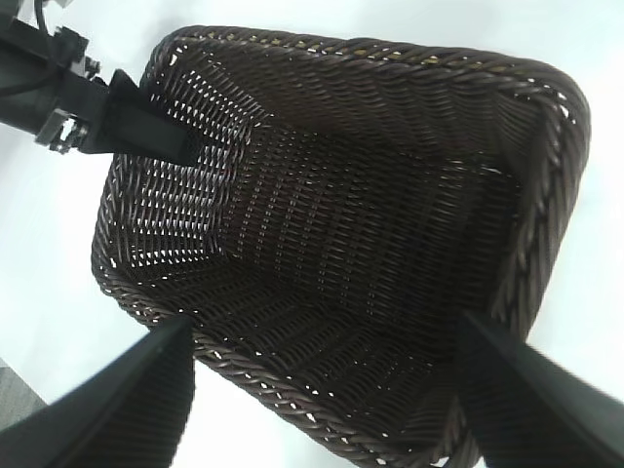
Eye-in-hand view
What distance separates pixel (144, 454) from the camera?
9.2 cm
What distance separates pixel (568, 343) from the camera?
28.1 cm
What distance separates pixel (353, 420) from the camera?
23.5 cm
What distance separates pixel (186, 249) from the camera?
39.6 cm
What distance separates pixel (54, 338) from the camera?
51.2 cm
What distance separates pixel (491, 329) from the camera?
10.7 cm
